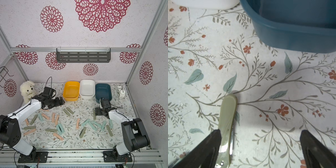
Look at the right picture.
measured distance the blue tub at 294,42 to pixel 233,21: 0.112m
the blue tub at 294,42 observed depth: 0.113m
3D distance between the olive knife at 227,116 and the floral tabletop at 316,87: 0.142m
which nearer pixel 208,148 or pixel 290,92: pixel 208,148
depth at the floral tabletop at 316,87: 0.134m
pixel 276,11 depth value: 0.151m
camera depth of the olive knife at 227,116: 0.150m
